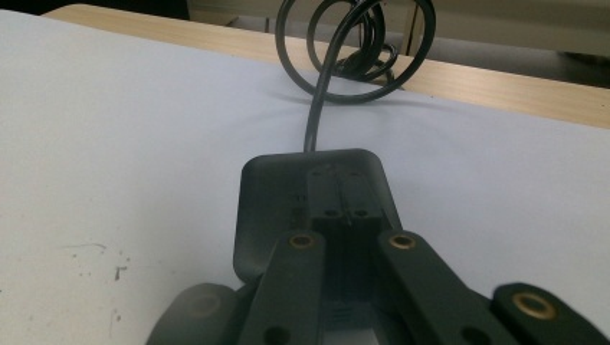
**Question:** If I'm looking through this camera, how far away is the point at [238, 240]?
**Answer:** Approximately 97mm.

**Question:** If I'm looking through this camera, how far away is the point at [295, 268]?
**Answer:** Approximately 65mm.

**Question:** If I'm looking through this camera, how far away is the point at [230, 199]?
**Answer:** Approximately 193mm.

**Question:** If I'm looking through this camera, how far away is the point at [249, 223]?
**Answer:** Approximately 112mm.

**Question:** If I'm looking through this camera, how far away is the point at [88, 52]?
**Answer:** Approximately 341mm.

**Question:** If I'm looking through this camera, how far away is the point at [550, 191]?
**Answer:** Approximately 189mm.

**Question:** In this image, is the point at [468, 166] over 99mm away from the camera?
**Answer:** Yes.

